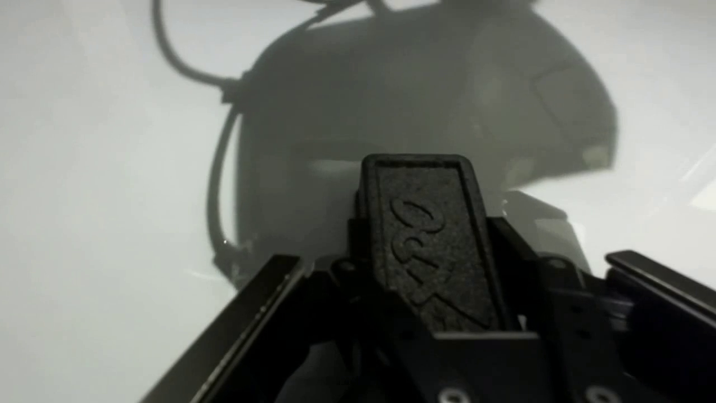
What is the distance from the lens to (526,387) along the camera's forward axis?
8.2 cm

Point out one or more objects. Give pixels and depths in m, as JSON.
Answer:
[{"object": "eraser", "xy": [424, 190], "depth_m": 0.172}]

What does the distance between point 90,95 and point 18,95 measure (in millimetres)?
43

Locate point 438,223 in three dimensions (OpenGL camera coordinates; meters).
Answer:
(0.032, -0.008, -0.161)

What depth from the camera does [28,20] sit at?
1.025 ft

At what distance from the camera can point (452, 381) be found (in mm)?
72

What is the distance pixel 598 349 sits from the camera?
0.082 meters

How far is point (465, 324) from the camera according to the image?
13.6 cm

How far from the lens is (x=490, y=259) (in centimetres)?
14.6

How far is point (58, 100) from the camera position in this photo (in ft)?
0.842

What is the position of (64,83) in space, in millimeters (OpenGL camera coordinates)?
(-192, 77, -269)

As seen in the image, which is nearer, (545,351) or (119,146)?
(545,351)

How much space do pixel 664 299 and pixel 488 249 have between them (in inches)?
2.12

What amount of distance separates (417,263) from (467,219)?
1.20 inches

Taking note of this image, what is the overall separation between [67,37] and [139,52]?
0.062 metres

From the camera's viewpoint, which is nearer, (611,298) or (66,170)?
(611,298)

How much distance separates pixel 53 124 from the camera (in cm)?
24.1

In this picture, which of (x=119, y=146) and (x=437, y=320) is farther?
(x=119, y=146)
